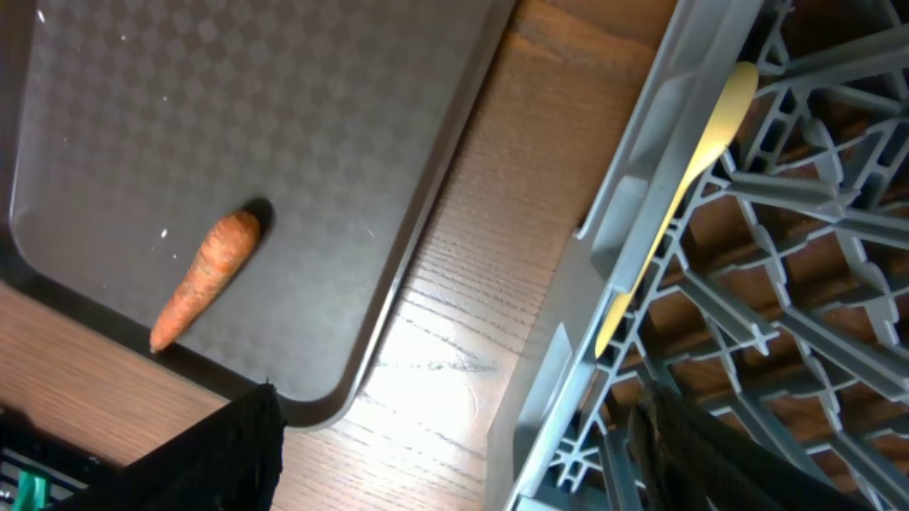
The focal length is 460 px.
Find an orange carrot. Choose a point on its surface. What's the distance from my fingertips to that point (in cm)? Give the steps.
Where the fingertips would meet: at (449, 422), depth ≈ 9.5 cm
Orange carrot: at (232, 239), depth ≈ 27.2 cm
Ahead = object depth - fingertip depth = 27.2 - 9.5 = 17.7 cm
Right of the fingertips ≈ -12.9 cm
Down from the fingertips ≈ -4.3 cm
Total distance = √(ahead² + right² + down²) = √(17.7² + (-12.9)² + (-4.3)²) = 22.3 cm
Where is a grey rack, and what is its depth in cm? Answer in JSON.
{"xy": [585, 447], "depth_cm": 27.0}
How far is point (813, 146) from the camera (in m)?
0.21
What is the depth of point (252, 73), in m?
0.27
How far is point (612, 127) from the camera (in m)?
0.25
